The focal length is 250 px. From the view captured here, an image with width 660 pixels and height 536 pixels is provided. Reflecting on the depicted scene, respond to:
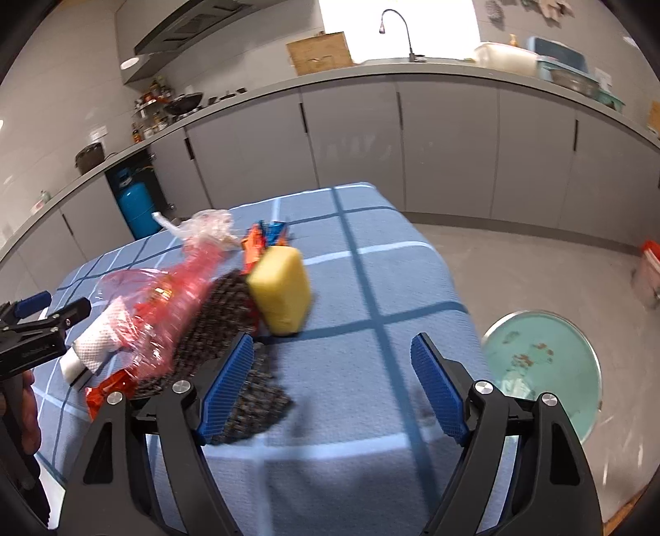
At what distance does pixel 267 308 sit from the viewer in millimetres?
197

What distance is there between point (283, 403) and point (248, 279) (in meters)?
0.094

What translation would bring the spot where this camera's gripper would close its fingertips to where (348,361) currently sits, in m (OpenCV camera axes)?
(0.013, 0.035, 0.062)

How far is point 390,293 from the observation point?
0.783 feet

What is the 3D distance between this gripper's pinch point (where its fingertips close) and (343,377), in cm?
6.9

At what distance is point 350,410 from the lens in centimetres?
15.8

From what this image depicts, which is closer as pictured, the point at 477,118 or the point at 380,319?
the point at 380,319

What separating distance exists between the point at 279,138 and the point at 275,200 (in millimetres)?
848

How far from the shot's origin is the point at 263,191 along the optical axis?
1352mm

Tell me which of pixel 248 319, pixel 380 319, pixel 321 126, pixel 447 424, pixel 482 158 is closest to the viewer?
pixel 447 424

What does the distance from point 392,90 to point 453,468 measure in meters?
1.115

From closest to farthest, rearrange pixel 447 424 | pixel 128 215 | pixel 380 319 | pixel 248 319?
pixel 447 424
pixel 248 319
pixel 380 319
pixel 128 215

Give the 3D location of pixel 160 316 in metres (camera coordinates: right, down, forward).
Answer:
(-0.133, 0.036, 0.165)

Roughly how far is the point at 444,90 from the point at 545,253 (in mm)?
856

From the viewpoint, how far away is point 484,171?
89.7 cm

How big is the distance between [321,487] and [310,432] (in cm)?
4.2

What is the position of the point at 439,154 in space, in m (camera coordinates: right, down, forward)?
(0.465, -0.496, 0.929)

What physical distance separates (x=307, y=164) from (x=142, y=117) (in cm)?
183.1

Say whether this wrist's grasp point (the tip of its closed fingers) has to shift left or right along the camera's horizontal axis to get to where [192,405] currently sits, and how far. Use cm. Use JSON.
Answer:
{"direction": "left", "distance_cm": 4.5}

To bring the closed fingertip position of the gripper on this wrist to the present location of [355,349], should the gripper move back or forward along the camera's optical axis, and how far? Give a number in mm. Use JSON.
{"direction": "forward", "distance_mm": 70}

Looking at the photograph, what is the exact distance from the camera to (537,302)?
0.718 metres

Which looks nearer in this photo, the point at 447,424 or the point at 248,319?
the point at 447,424

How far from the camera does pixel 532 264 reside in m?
0.856

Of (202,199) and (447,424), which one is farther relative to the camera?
(202,199)

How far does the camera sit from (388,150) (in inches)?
39.31

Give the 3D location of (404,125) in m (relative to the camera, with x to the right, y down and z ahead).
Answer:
(0.308, -0.604, 0.899)

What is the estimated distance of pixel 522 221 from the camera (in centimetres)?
95.9
